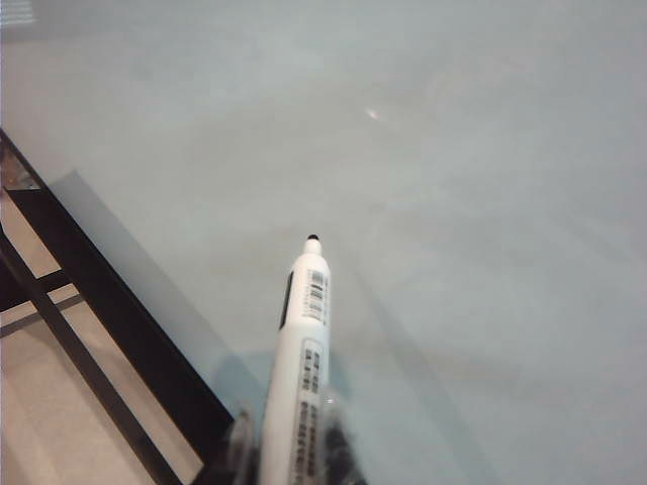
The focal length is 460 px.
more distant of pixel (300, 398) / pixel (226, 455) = pixel (300, 398)
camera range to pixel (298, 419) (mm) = 100
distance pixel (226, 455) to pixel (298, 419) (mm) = 21
